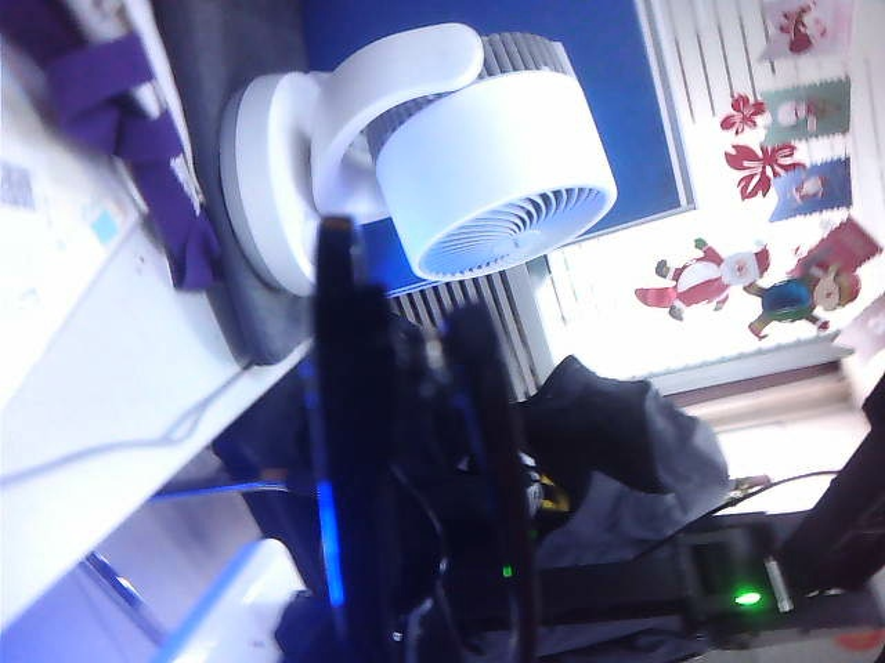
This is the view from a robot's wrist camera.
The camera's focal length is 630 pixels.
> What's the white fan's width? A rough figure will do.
0.21 meters
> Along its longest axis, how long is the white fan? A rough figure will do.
0.31 meters
